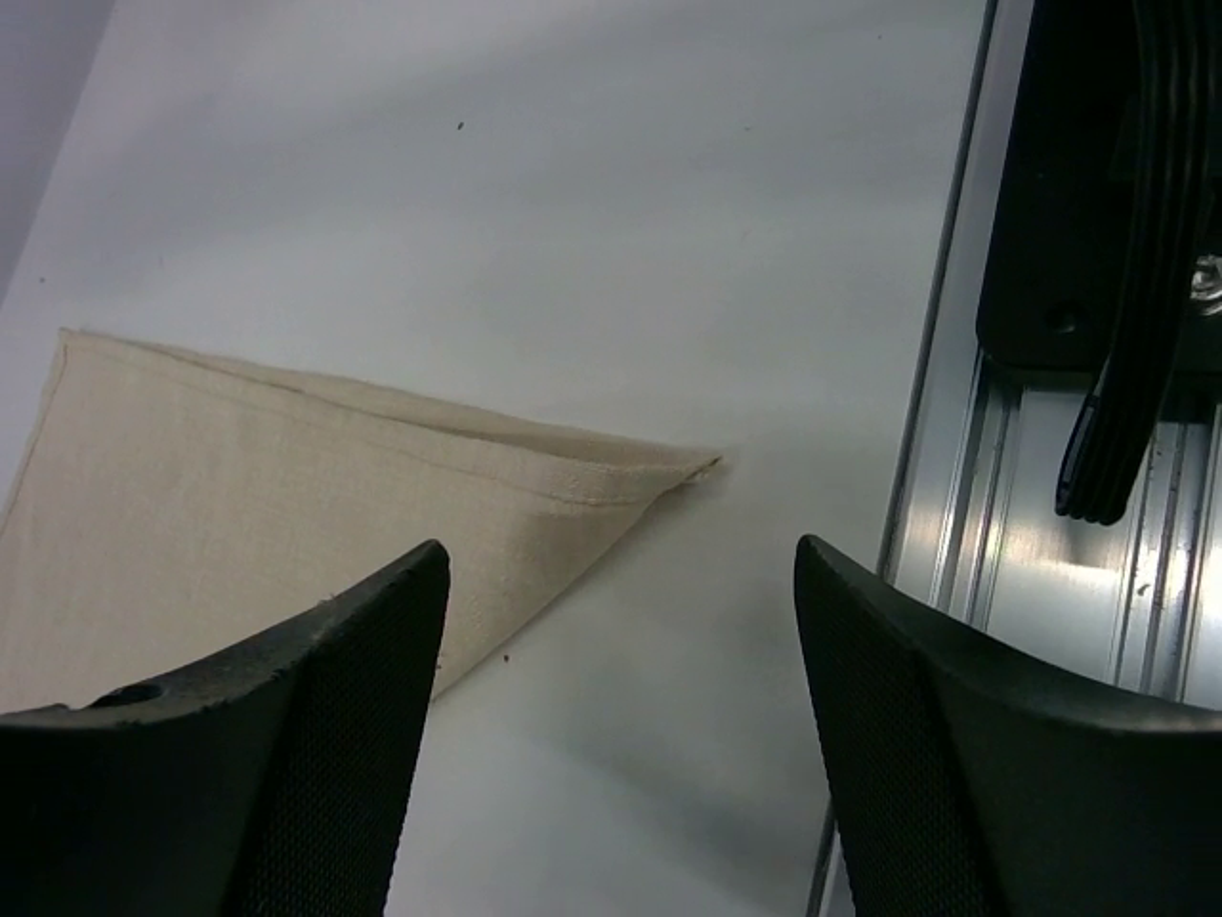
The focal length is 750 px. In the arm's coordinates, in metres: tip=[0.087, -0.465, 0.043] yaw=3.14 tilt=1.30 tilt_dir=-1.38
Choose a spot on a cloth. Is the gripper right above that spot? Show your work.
Cloth: pixel (197, 497)
Spot straight below the gripper: (695, 584)
Offset right in the image ~ -0.239 m
Offset up in the image ~ 0.065 m
Image right, in the arm's axes = (cos(yaw), sin(yaw)) = (cos(3.14), sin(3.14)) = (-1.000, 0.002)
Image up, in the arm's axes = (-sin(yaw), cos(yaw)) = (-0.002, -1.000)
Move = offset right * image right + offset up * image up = -0.239 * (-1.000, 0.002) + 0.065 * (-0.002, -1.000) = (0.239, -0.065) m
Target = tip + move = (0.087, -0.465) + (0.239, -0.065) = (0.326, -0.530) m
Distance to move = sqrt(0.239**2 + (-0.065)**2) = 0.248 m
Lined up (within 0.02 m)? 0.248 >= 0.02, so no
